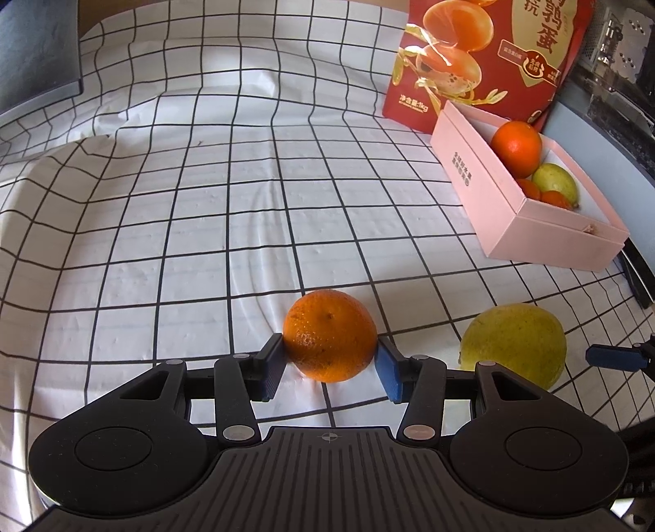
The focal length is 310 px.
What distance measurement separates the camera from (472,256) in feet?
0.775

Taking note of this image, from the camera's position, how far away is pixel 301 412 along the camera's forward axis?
146 millimetres

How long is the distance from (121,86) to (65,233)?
20.9 cm

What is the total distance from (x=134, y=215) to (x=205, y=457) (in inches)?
8.91

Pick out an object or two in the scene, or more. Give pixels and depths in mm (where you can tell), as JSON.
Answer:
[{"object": "dark screen", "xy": [37, 53]}, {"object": "pink box", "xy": [471, 172], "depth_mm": 262}, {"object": "orange", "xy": [330, 336], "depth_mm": 127}, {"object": "yellow-green fruit", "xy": [514, 346], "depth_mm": 138}, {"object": "red printed bag", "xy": [471, 61], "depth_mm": 281}, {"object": "black-and-white checked cloth", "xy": [205, 205], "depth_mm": 230}]

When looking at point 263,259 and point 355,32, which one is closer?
point 263,259

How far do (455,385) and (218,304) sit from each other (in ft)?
0.465

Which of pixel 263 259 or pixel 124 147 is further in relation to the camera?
pixel 124 147

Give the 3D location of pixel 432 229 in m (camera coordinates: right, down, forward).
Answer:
(0.088, -0.035, 0.248)

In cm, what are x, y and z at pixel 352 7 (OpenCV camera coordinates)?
(3.3, -34.6, 29.2)

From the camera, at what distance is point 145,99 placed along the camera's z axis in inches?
10.58

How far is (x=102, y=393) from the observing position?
0.423 ft

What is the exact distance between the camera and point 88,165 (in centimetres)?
23.0

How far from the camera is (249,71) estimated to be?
288mm

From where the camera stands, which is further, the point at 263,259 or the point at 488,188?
the point at 488,188

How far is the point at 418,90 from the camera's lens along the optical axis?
0.339 meters

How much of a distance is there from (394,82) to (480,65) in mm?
121

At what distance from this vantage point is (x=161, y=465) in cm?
4.6
